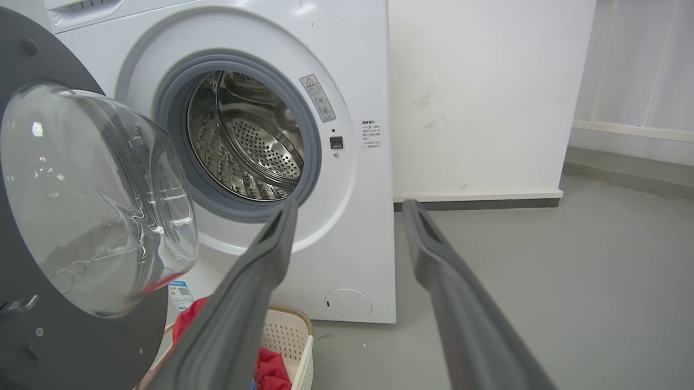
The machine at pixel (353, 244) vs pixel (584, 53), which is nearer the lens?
machine at pixel (353, 244)
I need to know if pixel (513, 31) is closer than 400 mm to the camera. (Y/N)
N
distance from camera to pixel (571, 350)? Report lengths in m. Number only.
0.560
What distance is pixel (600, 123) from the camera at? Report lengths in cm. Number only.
121.5
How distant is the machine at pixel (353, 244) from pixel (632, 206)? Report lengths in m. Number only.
1.210
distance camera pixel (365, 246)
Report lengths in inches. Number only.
21.8
